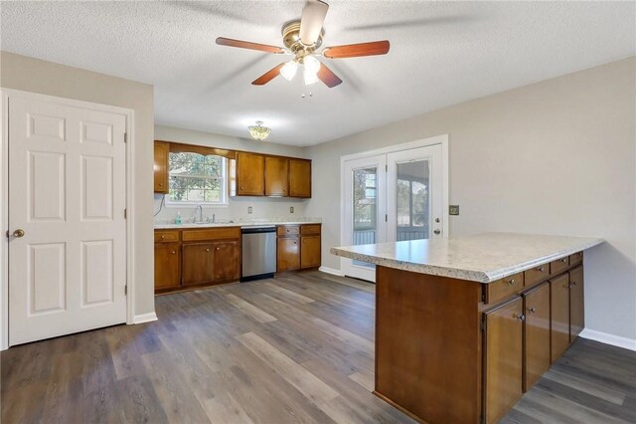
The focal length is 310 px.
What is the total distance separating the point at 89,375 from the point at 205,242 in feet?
7.94

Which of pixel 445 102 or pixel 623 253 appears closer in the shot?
pixel 623 253

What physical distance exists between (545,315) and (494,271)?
3.57 feet

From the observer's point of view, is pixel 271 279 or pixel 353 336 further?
pixel 271 279

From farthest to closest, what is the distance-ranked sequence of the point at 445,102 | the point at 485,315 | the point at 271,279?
1. the point at 271,279
2. the point at 445,102
3. the point at 485,315

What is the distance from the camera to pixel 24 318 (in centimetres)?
253

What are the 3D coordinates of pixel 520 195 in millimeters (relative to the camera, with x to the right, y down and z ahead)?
(2025, -164, 3117)

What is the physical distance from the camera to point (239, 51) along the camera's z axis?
2.44m

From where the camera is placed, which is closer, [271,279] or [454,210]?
[454,210]

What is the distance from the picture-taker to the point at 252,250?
15.9 ft

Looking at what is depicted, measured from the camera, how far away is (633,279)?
8.27 feet

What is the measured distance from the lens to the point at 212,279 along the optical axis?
4.45 metres

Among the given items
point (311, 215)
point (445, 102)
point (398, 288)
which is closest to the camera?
point (398, 288)

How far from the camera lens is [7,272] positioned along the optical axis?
2.47m

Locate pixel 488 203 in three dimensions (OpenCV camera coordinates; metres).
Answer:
(1.84, -0.09, 3.37)

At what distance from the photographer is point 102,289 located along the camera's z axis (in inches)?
113

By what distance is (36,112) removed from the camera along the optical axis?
2.57 metres

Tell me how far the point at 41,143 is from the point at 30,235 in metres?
0.76

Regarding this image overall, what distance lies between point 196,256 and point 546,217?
13.5 ft

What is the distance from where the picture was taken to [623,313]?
256 cm

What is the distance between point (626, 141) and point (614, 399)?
1956mm

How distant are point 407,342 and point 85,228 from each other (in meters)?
2.84

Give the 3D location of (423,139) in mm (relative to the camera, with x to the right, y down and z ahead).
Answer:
(1350, -919, 3971)
